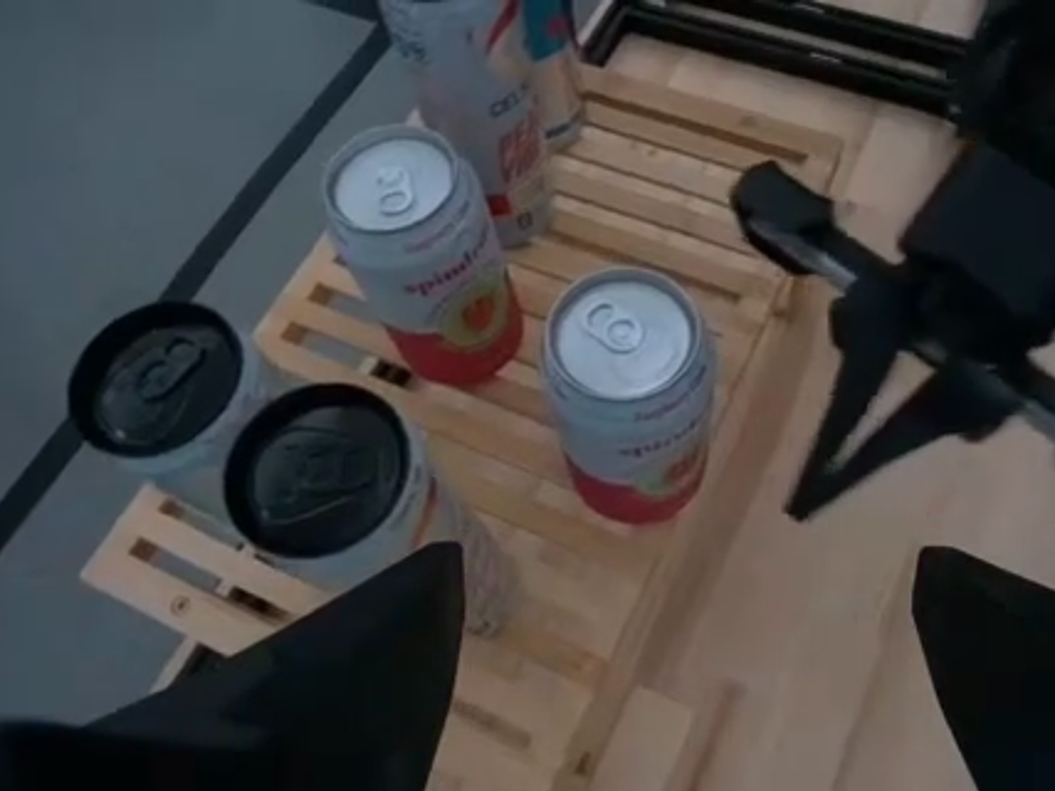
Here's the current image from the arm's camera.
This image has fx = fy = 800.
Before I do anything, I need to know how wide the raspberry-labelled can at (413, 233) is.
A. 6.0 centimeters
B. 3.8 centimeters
A
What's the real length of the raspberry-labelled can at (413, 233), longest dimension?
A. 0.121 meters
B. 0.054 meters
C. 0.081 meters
A
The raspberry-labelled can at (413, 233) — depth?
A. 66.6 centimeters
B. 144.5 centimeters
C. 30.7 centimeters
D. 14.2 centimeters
C
